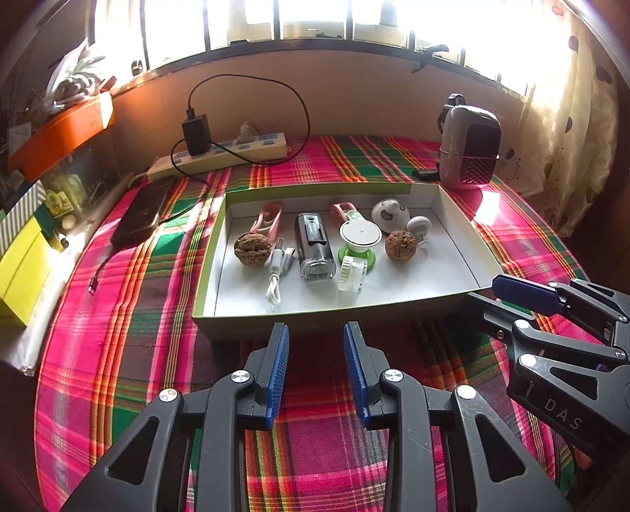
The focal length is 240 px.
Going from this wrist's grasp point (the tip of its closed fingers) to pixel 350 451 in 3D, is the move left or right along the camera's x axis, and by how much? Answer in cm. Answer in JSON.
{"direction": "right", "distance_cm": 2.1}

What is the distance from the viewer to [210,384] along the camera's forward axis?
0.141 meters

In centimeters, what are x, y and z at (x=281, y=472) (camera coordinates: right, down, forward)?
(-2.0, 12.1, 10.5)

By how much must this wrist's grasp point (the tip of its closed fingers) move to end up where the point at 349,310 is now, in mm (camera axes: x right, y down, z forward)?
(21, -9, 12)

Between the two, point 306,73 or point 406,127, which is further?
point 406,127

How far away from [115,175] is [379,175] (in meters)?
0.546

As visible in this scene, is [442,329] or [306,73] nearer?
[442,329]

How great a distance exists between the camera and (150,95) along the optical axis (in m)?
0.319

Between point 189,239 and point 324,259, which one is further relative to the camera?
point 189,239

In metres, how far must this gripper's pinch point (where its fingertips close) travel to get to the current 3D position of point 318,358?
0.038

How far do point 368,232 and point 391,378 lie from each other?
0.135m

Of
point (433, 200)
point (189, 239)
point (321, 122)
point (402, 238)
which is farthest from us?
point (321, 122)

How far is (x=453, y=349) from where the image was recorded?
0.155 metres

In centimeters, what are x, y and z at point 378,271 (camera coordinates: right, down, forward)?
(5.5, 0.4, 20.5)

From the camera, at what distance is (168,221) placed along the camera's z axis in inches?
10.40

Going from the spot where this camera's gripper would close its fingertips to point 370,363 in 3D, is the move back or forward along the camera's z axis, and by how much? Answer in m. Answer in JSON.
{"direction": "back", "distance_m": 0.046}

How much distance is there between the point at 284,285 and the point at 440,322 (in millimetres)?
131

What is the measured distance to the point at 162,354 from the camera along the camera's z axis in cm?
15.3

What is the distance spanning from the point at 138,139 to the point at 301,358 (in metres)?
0.560

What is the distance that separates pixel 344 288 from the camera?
7.09 inches

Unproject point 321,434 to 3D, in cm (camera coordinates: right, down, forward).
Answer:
(0.4, 10.1, 12.2)

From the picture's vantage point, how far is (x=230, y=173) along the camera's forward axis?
34.5cm

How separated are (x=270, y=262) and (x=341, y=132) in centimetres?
39.5

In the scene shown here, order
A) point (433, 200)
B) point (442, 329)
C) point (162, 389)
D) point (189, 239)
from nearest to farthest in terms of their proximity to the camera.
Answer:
point (162, 389)
point (442, 329)
point (189, 239)
point (433, 200)

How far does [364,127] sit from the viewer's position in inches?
18.03

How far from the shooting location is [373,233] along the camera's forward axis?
19.0cm

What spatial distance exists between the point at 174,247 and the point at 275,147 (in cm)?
22.9
